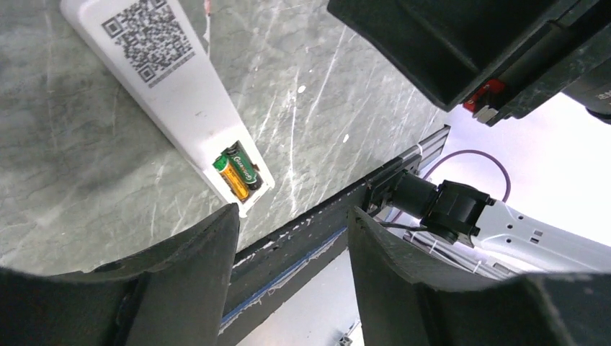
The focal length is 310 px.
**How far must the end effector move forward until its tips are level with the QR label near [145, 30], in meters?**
0.035 meters

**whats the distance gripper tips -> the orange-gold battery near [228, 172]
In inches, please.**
2.2 inches

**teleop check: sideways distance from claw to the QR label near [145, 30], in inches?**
2.2 inches to the left

